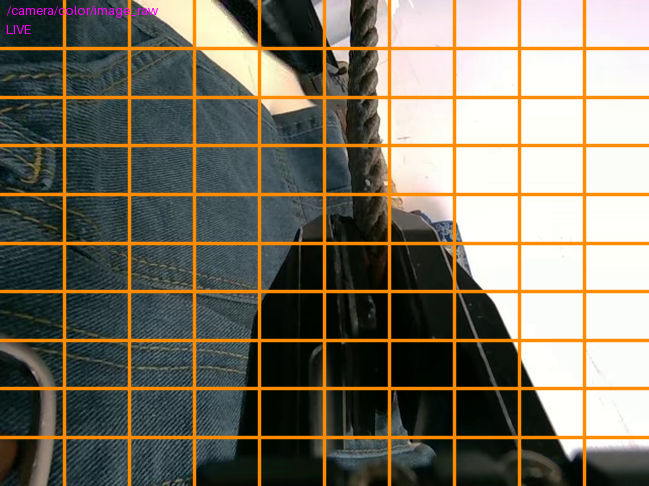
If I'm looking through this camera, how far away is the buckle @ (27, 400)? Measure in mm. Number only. 86
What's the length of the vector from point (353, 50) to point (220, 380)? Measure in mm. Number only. 121
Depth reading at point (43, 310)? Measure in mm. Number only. 100
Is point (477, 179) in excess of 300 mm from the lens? yes
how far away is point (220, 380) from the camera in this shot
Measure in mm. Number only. 147
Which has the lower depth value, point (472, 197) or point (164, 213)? point (164, 213)
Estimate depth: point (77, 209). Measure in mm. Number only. 117
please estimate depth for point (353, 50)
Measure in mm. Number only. 81
